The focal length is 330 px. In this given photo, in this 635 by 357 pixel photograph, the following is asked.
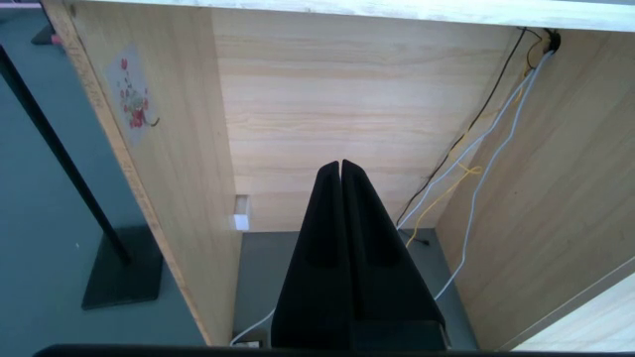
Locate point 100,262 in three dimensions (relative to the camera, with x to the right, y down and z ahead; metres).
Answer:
(-0.636, 0.217, 1.003)

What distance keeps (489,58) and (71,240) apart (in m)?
1.273

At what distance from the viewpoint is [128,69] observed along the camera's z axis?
31.6 centimetres

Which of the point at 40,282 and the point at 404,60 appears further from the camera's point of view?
the point at 40,282

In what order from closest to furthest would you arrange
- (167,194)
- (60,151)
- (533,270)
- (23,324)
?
(167,194) → (60,151) → (533,270) → (23,324)

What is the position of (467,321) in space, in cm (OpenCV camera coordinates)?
(47.1, 40.9, 103.5)

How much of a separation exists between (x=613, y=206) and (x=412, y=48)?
49.7cm

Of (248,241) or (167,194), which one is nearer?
(167,194)

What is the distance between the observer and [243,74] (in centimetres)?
75.0

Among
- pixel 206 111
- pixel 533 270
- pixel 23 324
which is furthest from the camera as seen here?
pixel 23 324

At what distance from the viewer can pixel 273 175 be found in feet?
3.225

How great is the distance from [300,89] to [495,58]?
467 mm

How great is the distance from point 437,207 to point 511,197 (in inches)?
12.37

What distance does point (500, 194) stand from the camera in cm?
88.9

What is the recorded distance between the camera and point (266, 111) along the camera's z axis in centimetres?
82.5

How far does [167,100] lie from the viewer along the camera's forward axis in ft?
1.372

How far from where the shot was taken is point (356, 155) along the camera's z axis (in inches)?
37.95

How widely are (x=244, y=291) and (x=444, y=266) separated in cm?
66.6

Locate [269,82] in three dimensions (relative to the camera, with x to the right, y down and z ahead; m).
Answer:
(-0.105, -0.245, 0.771)

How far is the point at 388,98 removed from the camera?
836 mm

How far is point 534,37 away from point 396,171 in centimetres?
46.9

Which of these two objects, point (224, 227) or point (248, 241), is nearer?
point (224, 227)

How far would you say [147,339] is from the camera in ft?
3.013
